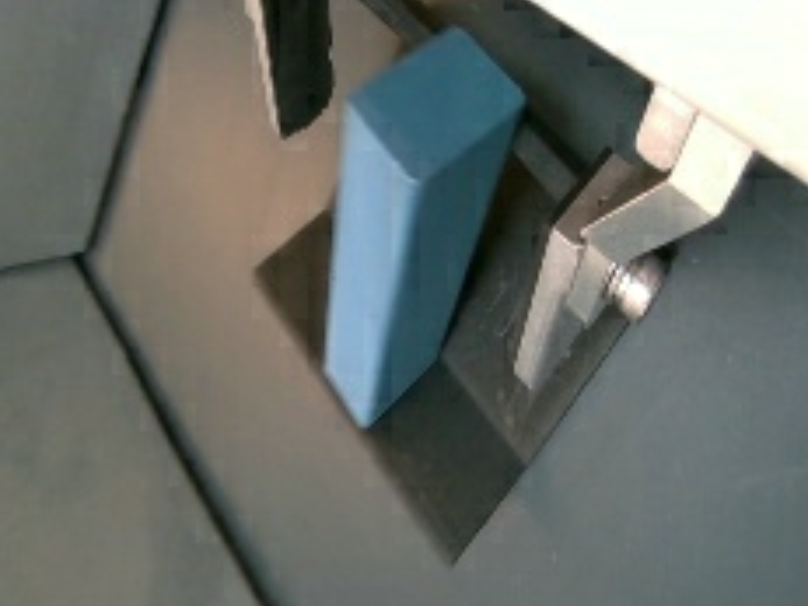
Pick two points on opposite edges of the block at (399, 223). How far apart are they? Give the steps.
True size ≈ 4.4 cm
Endpoints: (336, 202), (472, 249)
Size in pixels = sqrt((472 - 336)^2 + (249 - 202)^2) = 144 px
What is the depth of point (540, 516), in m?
0.21
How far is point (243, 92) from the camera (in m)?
0.28
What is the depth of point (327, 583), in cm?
27.1
